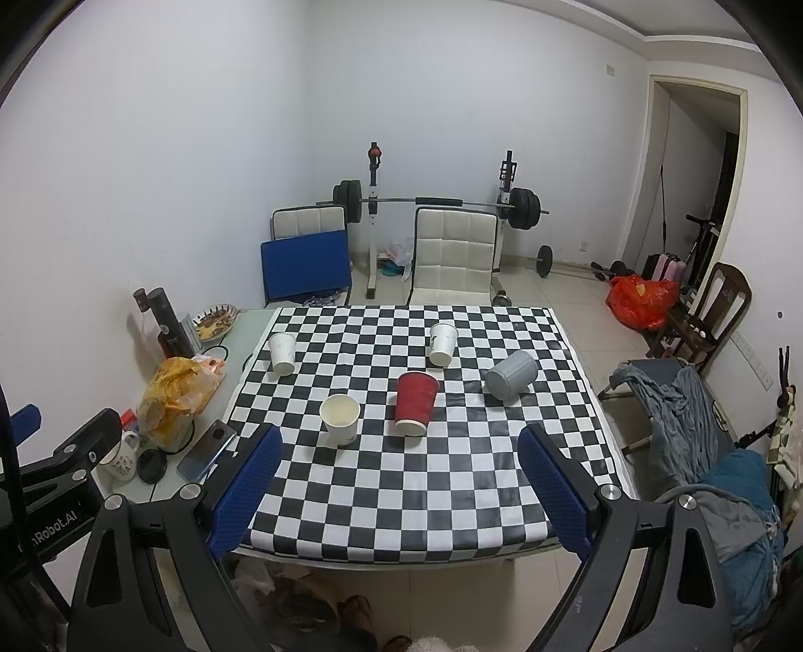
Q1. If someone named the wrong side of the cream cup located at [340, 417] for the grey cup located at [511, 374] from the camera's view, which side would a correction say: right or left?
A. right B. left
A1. A.

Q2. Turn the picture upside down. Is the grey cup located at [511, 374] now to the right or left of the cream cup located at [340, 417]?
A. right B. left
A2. B.

